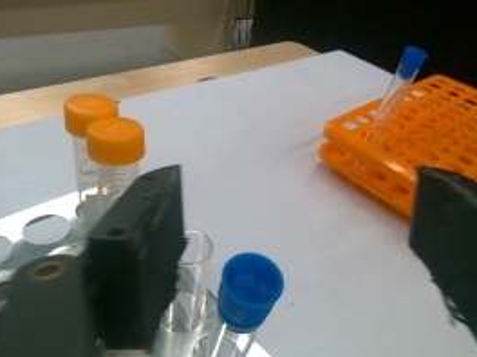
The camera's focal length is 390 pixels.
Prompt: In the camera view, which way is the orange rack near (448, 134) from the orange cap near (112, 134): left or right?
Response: right

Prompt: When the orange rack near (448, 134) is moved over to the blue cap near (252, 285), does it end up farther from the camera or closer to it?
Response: closer

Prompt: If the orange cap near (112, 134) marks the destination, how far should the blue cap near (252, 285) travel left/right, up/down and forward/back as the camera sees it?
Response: left 2.0 inches, up 1.8 inches, forward 1.5 inches

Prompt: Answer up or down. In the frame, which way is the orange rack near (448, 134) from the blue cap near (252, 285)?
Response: up

